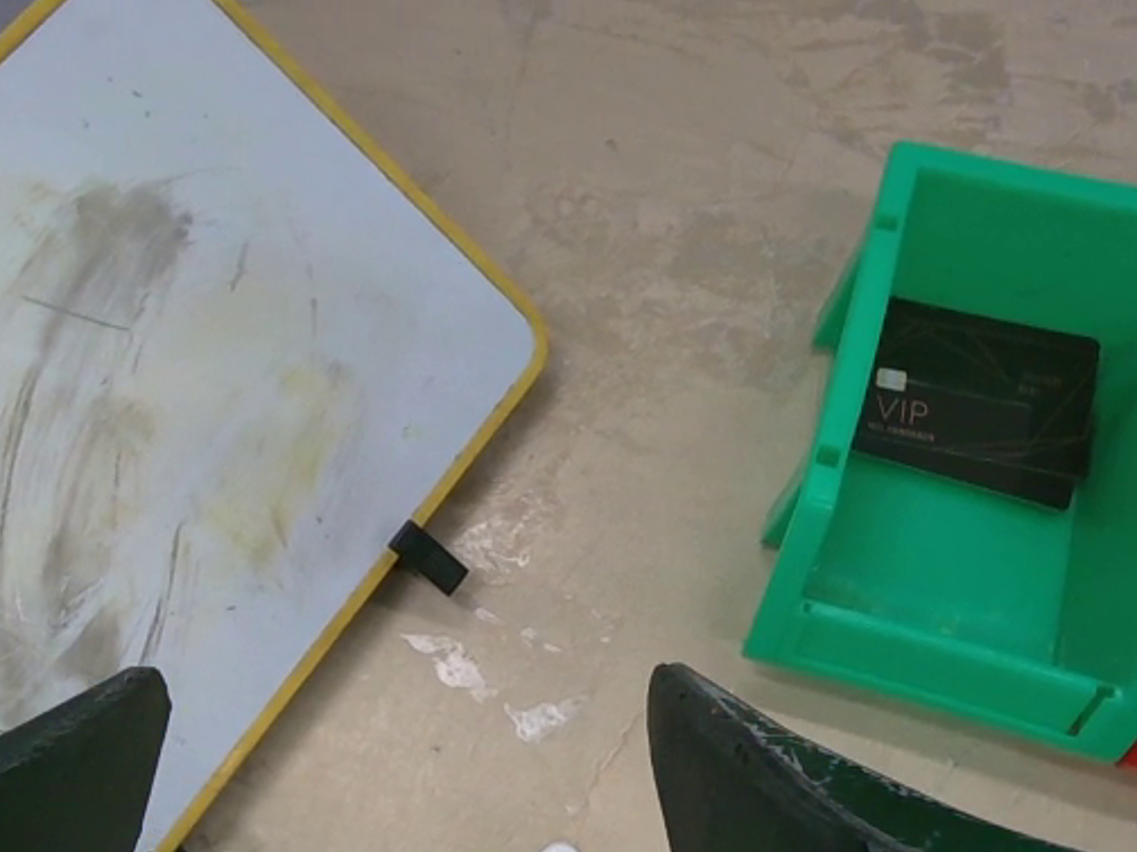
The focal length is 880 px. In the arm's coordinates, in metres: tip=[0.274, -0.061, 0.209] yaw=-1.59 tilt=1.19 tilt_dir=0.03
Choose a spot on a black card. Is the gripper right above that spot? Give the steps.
Black card: at (979, 401)
Spot straight below the gripper: (490, 786)
Gap right in the image ≈ 0.196 m
Gap up in the image ≈ 0.142 m
Image right, in the arm's axes = (cos(yaw), sin(yaw)) = (cos(-1.59), sin(-1.59)) = (-0.019, -1.000)
Image up, in the arm's axes = (-sin(yaw), cos(yaw)) = (1.000, -0.019)
Move = gap right × image right + gap up × image up = 0.196 × (-0.019, -1.000) + 0.142 × (1.000, -0.019) = (0.138, -0.199) m
Goal = tip + move = (0.274, -0.061) + (0.138, -0.199) = (0.412, -0.260) m
Distance to move = √(0.138² + (-0.199)²) = 0.242 m
Lined up (within 0.02 m)? 0.242 ≥ 0.02, so no
